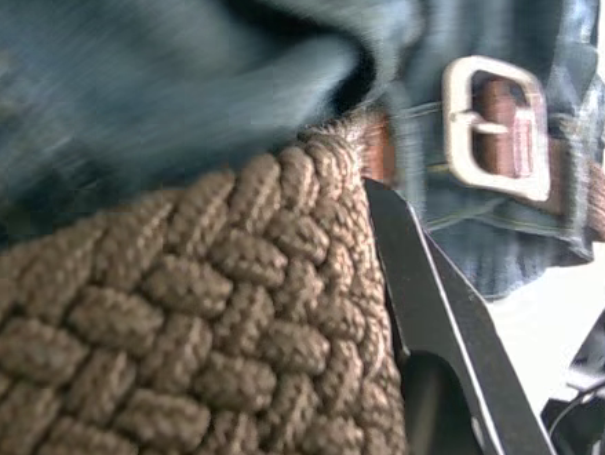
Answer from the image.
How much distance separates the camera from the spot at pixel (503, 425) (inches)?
2.3 in

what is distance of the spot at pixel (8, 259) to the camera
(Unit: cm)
5.5 cm

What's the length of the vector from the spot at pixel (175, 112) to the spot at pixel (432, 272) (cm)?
4.0 cm

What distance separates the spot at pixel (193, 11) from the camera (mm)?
78 mm

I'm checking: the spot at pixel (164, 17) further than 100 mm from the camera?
no

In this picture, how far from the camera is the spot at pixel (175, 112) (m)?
0.073 m

